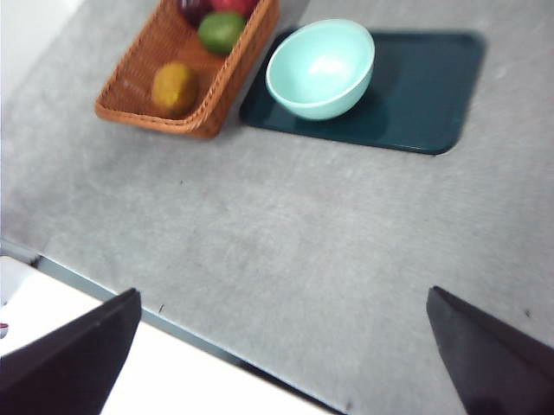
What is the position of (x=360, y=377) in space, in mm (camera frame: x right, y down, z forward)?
(65, 145, 332)

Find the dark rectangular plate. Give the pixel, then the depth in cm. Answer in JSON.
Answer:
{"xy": [424, 95], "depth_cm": 42.5}

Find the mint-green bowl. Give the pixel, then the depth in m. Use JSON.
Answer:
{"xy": [320, 67], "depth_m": 0.479}

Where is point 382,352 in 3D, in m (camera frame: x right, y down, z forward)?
(0.084, 0.125, 0.334)

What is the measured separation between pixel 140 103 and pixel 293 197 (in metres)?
0.29

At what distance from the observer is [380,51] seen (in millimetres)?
476

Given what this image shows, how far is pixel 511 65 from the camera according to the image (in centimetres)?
41.0

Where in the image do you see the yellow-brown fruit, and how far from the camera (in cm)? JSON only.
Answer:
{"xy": [173, 86], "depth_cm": 50.1}

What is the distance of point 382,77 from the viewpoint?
0.46 metres

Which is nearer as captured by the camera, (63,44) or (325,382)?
(325,382)

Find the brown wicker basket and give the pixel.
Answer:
(138, 112)

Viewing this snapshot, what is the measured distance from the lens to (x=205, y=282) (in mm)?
422

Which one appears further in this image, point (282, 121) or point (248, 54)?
point (248, 54)

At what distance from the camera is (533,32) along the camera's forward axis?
0.42 m

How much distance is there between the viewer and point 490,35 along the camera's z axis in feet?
1.43

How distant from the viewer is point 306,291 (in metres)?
0.38

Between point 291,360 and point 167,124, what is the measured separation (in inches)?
11.72

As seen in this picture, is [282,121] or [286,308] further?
[282,121]

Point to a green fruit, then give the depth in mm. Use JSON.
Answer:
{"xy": [222, 31], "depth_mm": 512}

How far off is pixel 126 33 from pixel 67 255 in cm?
41.3

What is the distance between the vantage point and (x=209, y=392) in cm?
37.0

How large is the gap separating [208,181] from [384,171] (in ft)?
0.70
